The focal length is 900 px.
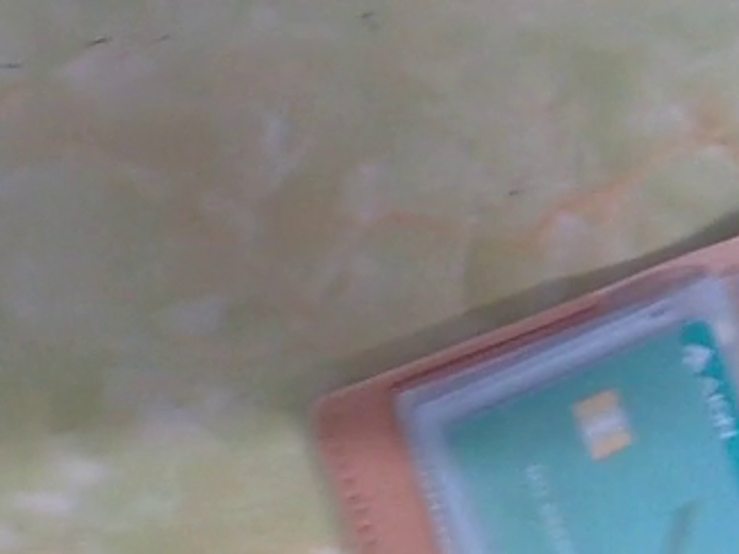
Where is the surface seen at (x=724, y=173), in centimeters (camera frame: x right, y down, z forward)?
(7.1, -2.1, 18.3)

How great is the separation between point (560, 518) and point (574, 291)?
4.2cm

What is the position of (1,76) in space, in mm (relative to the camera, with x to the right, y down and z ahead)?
(-66, -36, 155)

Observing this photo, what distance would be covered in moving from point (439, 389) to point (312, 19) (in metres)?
0.07

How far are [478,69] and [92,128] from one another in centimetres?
7.4

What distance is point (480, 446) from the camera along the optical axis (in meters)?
0.16

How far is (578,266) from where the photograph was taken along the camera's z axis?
0.18 metres

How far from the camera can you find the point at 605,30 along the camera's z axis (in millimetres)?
178

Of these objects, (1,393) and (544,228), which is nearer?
(1,393)

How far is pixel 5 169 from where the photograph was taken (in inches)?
6.09

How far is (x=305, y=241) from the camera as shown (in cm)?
16.5

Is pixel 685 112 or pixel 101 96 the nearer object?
pixel 101 96

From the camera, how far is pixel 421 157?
0.17 m

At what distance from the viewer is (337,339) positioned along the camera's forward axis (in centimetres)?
16.6

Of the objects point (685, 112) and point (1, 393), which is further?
point (685, 112)

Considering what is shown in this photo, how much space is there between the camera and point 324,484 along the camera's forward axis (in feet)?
0.54

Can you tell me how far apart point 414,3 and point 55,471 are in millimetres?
109

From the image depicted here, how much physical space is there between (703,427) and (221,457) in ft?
0.29

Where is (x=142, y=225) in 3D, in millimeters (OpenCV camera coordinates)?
(-41, -9, 159)

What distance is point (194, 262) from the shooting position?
0.16 meters

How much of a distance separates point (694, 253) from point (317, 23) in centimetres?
8.7
